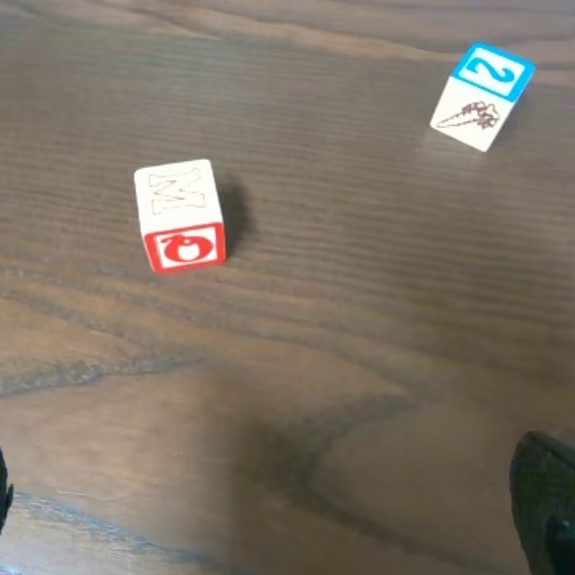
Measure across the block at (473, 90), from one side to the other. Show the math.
Physical size: about 2.9 cm
Edge pixels: (449, 77), (509, 110)
Size in the image = sqrt((509 - 449)^2 + (110 - 77)^2) = 68 px
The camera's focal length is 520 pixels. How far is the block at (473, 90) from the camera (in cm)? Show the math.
Depth = focal length * physical size / size in the image = 520 * 2.9 / 68 = 22.2 cm
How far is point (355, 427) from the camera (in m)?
0.183
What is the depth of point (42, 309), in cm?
20.4
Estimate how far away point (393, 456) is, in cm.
17.8
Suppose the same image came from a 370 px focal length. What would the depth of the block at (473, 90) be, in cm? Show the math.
Depth = focal length * physical size / size in the image = 370 * 2.9 / 68 = 15.8 cm
